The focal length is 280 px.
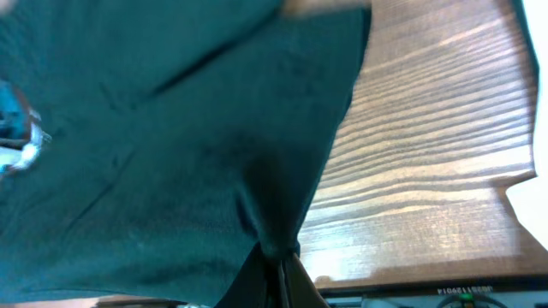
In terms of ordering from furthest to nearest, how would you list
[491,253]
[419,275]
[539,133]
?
[419,275] → [491,253] → [539,133]

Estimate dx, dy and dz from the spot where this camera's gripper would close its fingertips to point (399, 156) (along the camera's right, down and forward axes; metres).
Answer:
(0.126, -0.032, 0.177)

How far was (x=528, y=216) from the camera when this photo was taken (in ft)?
0.787

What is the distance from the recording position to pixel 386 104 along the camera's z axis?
26.5 centimetres

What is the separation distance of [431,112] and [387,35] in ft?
0.266

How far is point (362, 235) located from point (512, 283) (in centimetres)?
13.9

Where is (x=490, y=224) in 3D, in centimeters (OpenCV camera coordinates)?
(20.4, 6.7, 25.6)

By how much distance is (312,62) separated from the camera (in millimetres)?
265

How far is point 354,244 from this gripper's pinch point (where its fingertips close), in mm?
247

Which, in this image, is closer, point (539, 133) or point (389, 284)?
point (539, 133)

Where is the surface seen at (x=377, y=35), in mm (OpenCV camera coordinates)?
(97, -108, 254)

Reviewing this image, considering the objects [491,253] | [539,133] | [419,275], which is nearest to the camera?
[539,133]

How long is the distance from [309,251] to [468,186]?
0.600ft

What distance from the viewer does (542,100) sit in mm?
220

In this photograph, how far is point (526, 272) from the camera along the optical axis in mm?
254

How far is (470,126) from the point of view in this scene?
243 mm

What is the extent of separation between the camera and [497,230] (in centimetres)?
25.5

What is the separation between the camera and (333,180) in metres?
0.304

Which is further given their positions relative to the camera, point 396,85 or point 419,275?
point 419,275

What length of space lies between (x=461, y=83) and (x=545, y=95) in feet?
0.190

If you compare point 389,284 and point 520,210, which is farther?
point 389,284

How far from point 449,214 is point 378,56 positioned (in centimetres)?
16.6

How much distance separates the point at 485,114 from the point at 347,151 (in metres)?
0.122

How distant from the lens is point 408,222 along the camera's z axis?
0.284 metres

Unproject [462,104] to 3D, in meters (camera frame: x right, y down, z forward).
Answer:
(0.168, -0.042, 0.242)

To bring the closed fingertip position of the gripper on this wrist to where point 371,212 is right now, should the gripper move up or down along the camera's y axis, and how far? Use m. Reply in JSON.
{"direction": "down", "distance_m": 0.029}
